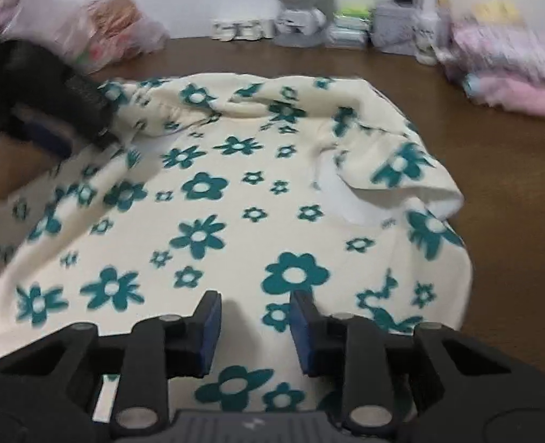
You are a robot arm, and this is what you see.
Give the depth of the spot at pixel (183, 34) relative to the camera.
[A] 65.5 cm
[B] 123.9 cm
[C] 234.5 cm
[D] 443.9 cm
A
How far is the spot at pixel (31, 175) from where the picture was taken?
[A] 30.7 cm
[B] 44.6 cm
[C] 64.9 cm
A
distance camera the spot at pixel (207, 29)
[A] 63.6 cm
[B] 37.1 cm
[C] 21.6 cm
A
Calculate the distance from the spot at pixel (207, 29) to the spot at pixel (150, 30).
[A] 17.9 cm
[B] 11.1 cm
B
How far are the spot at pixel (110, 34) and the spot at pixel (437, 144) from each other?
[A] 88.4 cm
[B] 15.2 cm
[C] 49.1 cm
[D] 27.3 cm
C
